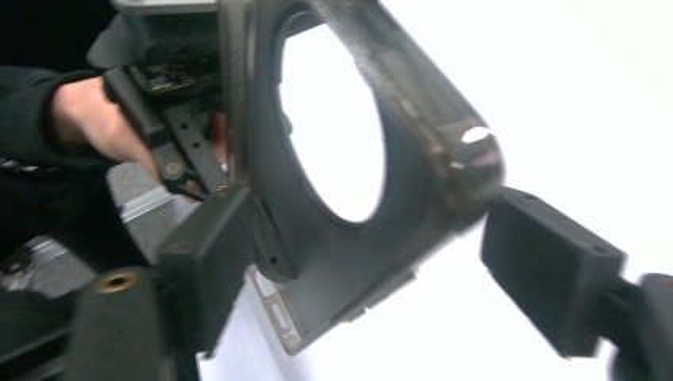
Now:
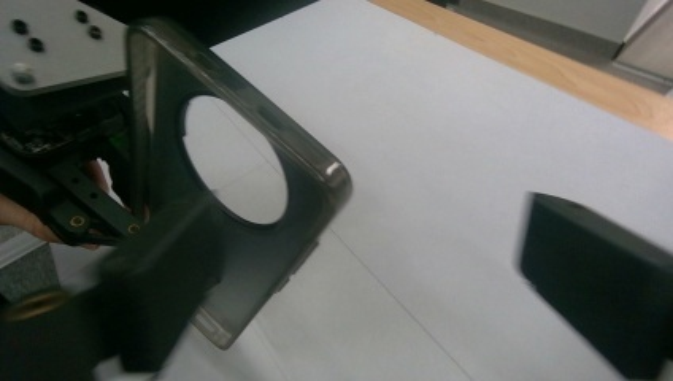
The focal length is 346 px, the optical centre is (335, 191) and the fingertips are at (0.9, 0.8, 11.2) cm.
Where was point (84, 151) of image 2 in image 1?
[203, 99]
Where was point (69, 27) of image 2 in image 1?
out of view
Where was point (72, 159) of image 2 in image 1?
[189, 104]
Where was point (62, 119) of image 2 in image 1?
[187, 60]
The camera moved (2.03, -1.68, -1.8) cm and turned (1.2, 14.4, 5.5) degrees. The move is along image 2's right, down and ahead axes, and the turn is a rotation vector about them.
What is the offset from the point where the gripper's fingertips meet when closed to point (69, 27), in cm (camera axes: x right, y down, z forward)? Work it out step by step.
Match in image 1: out of view, so can't triangulate
Depth ≈ 13.5 cm
Right of the camera ≈ -10.5 cm
Down from the camera ≈ -6.5 cm
Offset = (right, down, depth) - fingertips = (-10.5, -6.5, 13.5) - (0.9, 0.8, 11.2) = (-11.4, -7.3, 2.3) cm
Between the fingers? no
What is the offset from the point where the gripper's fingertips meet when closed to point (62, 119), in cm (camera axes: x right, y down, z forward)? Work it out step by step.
Match in image 1: (187, 60)
Lens distortion: small
Without the rotation = (187, 60) rotated by (-1.2, -14.4, -5.5) degrees = (56, 69)
Parallax in y = 69 - 119 = -50 px
Pixels from centre = 69 - 191 = -122 px
Depth = (focal length * move down - pixels from centre * move ahead) / parallax = (346 * (-1.68) - (-122) * (-1.8)) / (-50) = (-581.28 - 219.6) / (-50) = -800.88 / (-50) = 16.0 cm
Right of the camera ≈ -12.8 cm
Down from the camera ≈ -3.3 cm
Offset = (right, down, depth) - fingertips = (-12.8, -3.3, 16.0) - (0.9, 0.8, 11.2) = (-13.7, -4.1, 4.8) cm
Between the fingers? no
